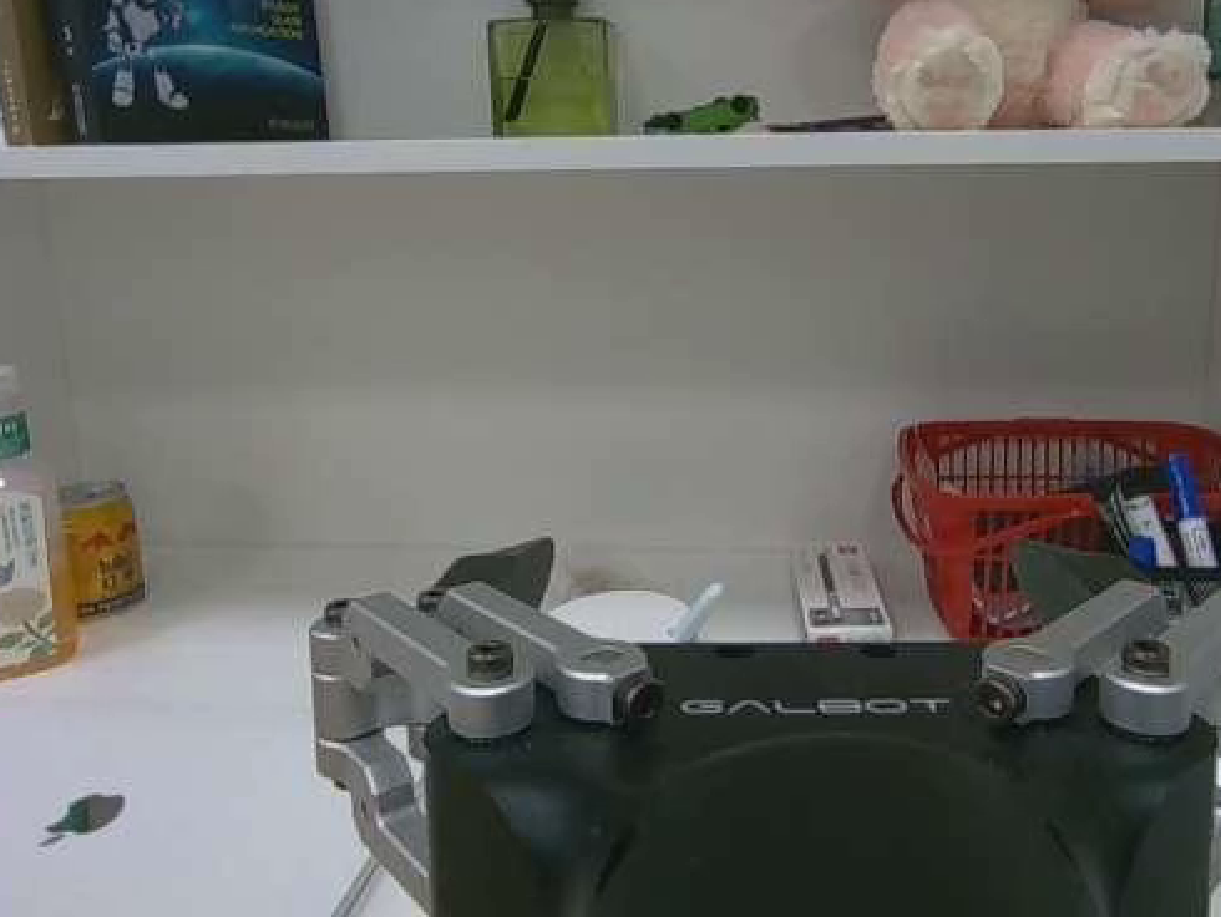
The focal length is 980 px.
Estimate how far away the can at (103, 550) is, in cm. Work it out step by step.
True size ≈ 9.9 cm
Edge pixels: (93, 481), (113, 611)
Size in the image = √((113 - 93)² + (611 - 481)²) = 132 px
Depth = focal length · true size / size in the image = 980 · 9.9 / 132 = 73.5 cm
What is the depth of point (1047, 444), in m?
0.79
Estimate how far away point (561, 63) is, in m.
0.72
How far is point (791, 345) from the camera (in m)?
0.80
